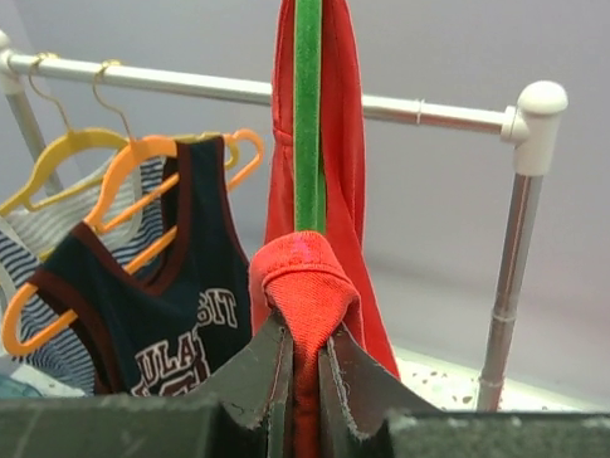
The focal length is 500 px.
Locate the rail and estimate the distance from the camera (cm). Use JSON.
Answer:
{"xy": [213, 88], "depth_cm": 44.1}

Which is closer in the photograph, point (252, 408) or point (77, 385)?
point (252, 408)

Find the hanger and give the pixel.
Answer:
[308,94]

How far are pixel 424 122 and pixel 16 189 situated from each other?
764mm

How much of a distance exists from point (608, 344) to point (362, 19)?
22.60 inches

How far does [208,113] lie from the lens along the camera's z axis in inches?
29.79

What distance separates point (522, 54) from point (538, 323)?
0.408 m

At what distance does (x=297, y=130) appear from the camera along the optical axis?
4.94 inches

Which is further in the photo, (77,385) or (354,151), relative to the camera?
(77,385)

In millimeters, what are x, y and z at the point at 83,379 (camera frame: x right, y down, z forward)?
(-302, 205, 665)

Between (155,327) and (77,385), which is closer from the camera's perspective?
(155,327)

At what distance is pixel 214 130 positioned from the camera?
0.762 metres

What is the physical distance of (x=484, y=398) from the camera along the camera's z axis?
53.5 cm

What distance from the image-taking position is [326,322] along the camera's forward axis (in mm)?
116

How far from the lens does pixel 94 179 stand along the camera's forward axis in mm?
595

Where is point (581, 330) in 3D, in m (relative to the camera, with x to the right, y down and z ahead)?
(0.409, 0.150, 0.716)

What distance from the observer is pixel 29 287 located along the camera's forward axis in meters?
0.465

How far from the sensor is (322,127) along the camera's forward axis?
0.134 metres

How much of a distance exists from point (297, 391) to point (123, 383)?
522mm
